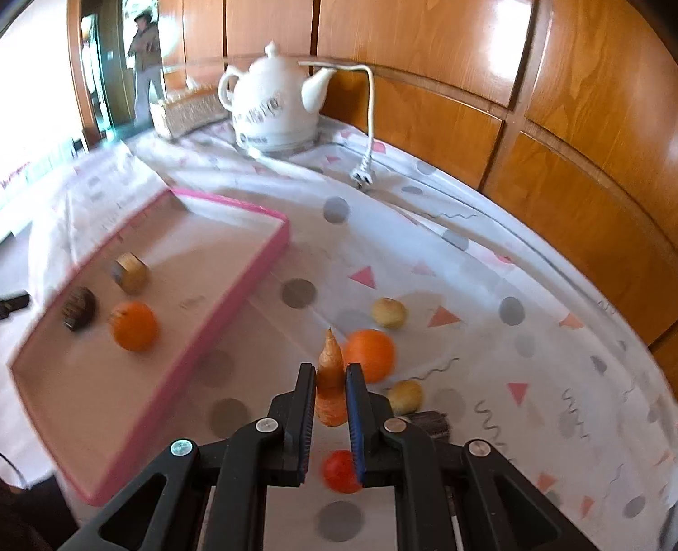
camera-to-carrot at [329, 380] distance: 11.1 centimeters.
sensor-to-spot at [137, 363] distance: 17.3 centimeters.
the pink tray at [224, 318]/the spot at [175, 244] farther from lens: The spot at [175, 244].
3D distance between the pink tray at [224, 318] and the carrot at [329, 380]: 12.5 centimeters.
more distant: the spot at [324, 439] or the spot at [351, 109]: The spot at [351, 109].
